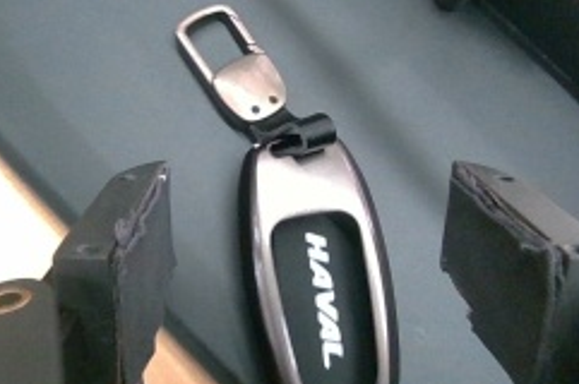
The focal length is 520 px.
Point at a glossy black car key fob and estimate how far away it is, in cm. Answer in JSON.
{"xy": [311, 229], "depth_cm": 15.1}
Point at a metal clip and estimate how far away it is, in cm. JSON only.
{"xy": [243, 85], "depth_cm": 16.7}
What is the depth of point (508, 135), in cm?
17.7
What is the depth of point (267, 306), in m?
0.146
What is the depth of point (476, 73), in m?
0.180
